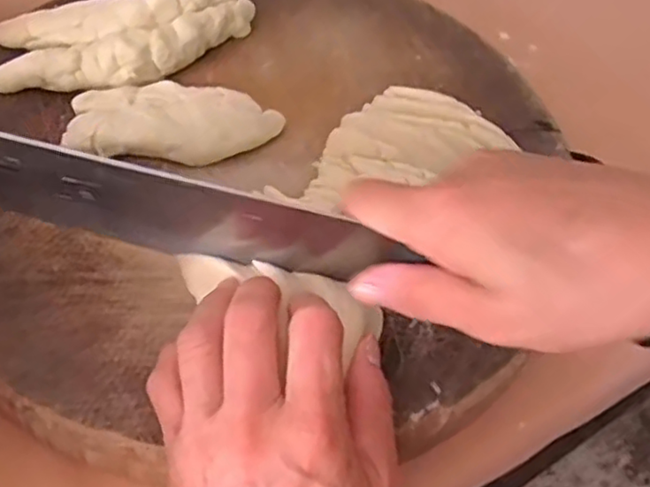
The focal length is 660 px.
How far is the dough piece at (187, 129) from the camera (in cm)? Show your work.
Endpoints: (72, 106), (282, 131)
Real span ≈ 11.5 cm
Span in pixels = √((282 - 72)² + (131 - 106)²) = 211 px
Distance = focal length · real span / span in pixels = 660 · 11.5 / 211 = 36.0 cm
